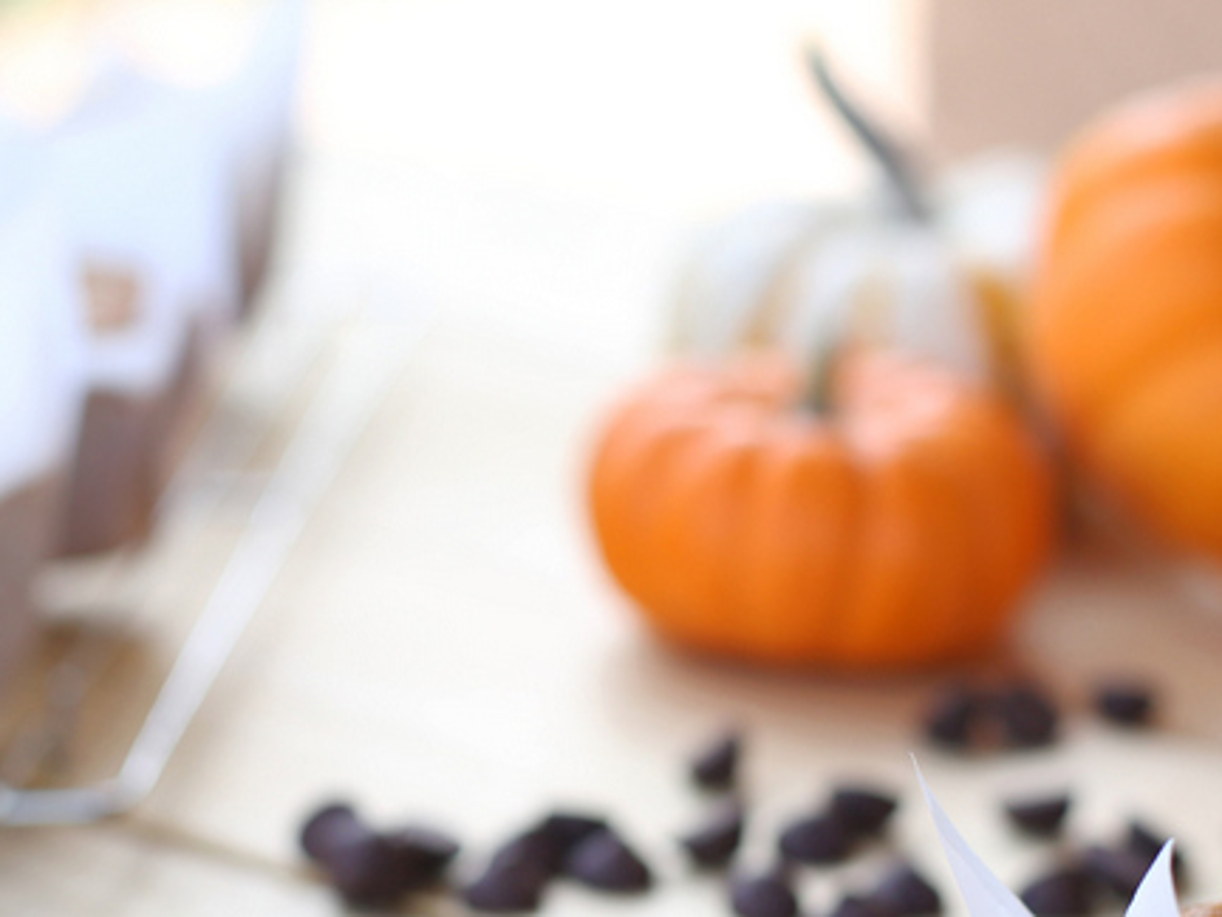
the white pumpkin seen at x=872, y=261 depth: 86 centimeters
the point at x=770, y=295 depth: 89 centimeters
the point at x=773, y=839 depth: 71 centimeters
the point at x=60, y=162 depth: 83 centimeters
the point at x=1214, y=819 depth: 71 centimeters
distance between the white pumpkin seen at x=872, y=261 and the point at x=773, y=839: 21 centimeters
